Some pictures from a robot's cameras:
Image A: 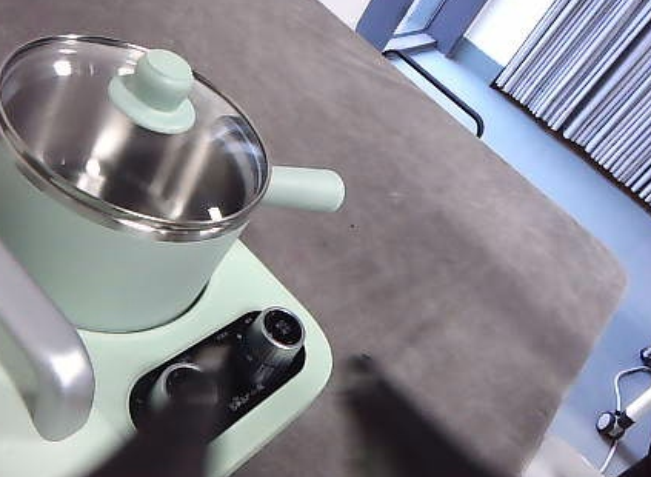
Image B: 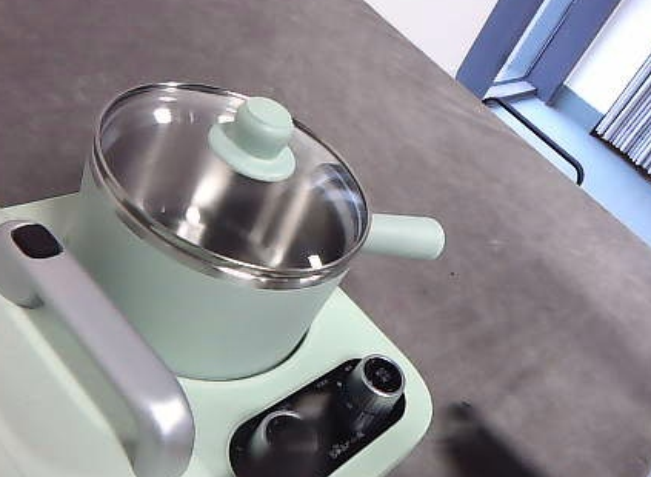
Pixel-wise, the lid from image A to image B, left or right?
right
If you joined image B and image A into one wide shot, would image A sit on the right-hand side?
yes
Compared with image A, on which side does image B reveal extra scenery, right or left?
left
